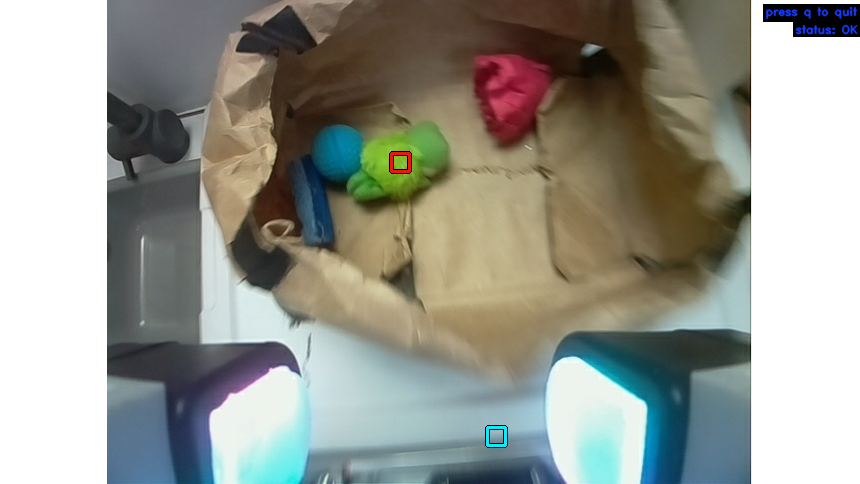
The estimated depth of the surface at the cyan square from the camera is 0.220 m.
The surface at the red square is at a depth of 0.222 m.
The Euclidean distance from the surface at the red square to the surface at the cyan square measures 0.195 m.
